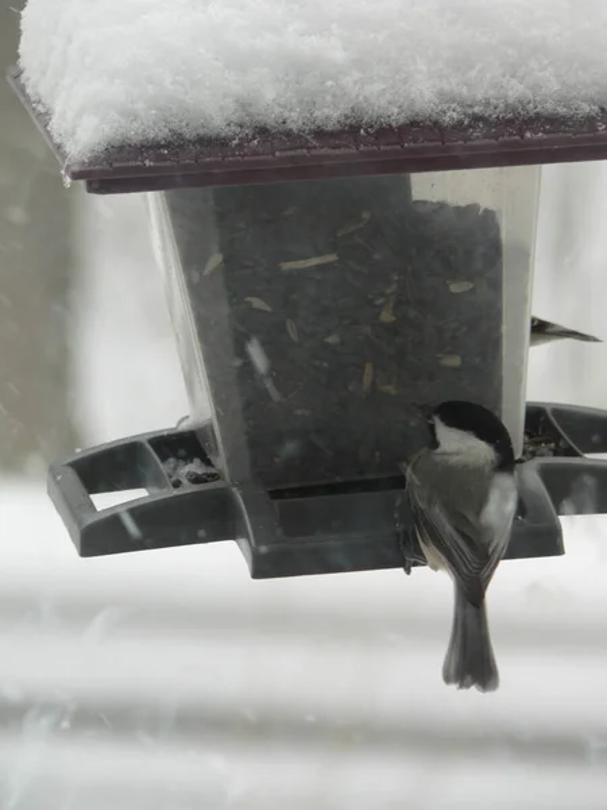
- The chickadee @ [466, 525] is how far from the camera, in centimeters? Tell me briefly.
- The chickadee @ [466, 525] is at a depth of 84.6 centimeters.
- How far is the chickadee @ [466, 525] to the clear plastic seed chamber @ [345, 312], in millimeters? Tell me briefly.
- The distance from the chickadee @ [466, 525] to the clear plastic seed chamber @ [345, 312] is 109 millimeters.
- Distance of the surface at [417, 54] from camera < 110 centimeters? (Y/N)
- Y
